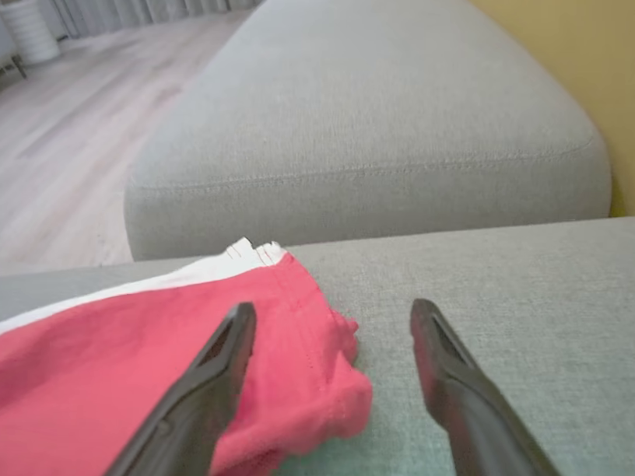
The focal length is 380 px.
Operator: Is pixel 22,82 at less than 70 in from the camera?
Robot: no
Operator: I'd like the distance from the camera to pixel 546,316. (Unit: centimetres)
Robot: The camera is 17.9 cm from pixel 546,316.
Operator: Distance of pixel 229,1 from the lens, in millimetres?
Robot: Roughly 3112 mm from the viewpoint.
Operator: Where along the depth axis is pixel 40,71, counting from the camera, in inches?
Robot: That's 99.7 in.
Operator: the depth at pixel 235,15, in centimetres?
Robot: About 288.4 cm.
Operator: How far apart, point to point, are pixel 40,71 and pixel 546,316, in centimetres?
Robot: Estimated: 318.7 cm.
